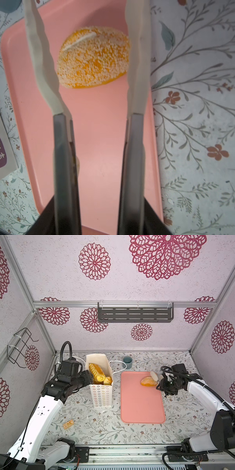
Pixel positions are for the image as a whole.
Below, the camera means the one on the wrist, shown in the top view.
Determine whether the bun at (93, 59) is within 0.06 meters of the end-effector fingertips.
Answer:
no
